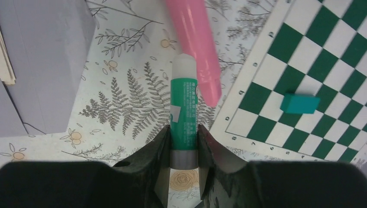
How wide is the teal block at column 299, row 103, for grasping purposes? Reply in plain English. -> I'd put it at 1.1 inches.
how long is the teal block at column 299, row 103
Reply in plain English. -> Around 2.1 inches, longest side.
